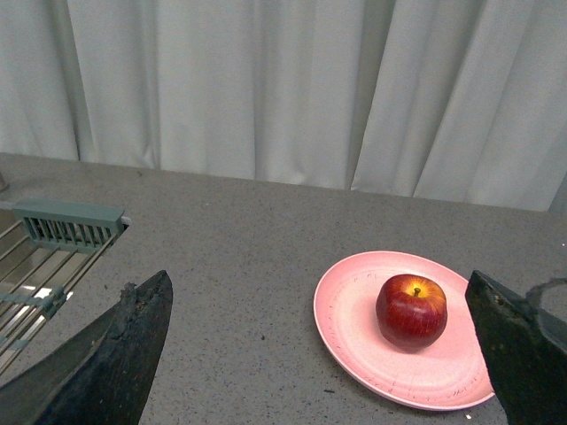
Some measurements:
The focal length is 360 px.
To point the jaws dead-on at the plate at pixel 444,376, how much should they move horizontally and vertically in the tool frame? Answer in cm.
Shift 16.5cm right and 27.2cm down.
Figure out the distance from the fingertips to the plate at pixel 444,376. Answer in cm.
35.7cm from the fingertips.
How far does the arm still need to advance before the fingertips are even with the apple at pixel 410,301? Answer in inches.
Still 7.9in.
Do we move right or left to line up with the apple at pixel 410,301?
Confirmed: right.
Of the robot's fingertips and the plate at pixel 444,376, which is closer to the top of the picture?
The robot's fingertips are closer to the top edge than the plate at pixel 444,376.
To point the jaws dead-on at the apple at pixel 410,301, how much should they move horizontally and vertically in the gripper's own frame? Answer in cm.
It's 12.5cm right and 19.7cm down in the gripper's frame.
